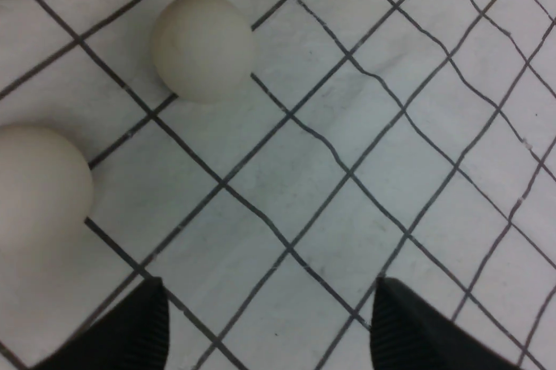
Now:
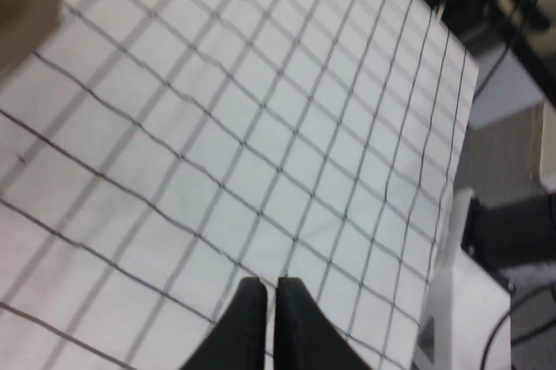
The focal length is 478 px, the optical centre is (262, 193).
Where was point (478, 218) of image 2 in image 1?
out of view
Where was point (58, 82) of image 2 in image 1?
out of view
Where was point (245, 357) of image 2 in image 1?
on the gripper
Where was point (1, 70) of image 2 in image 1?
out of view
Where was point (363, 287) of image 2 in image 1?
out of view
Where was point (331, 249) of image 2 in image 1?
out of view
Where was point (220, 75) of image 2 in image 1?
out of view
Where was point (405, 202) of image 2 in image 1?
out of view
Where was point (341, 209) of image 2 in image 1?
out of view
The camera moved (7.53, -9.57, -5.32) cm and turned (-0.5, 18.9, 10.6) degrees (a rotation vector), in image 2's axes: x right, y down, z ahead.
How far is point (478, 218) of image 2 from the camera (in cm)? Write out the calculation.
In image 1: out of view, so can't triangulate
Depth ~ 55.3 cm
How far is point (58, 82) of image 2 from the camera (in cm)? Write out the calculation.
In image 1: out of view, so can't triangulate
Depth ~ 33.7 cm
